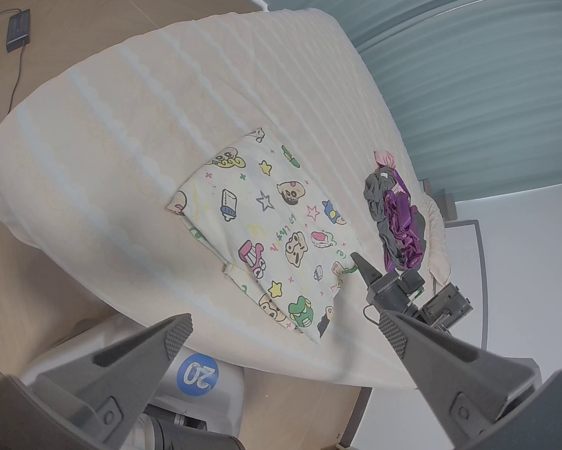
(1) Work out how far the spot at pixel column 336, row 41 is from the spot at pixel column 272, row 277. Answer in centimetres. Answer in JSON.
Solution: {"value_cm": 103.6}
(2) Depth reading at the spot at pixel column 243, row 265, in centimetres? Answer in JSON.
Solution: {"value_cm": 23.6}
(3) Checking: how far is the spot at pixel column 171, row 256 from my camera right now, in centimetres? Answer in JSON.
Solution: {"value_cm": 19.8}
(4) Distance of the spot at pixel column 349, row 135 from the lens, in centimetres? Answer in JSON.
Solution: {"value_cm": 55.0}
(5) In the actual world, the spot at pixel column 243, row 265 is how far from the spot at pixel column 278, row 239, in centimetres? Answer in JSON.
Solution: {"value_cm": 5.7}
